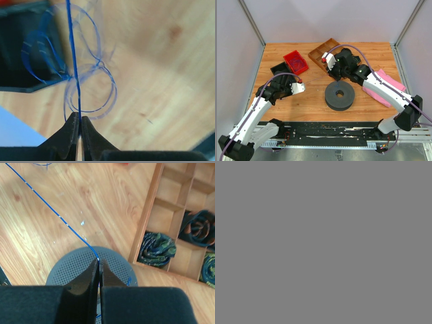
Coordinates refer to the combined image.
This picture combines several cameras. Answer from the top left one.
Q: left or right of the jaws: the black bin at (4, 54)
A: left
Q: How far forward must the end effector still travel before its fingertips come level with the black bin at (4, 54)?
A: 0.219m
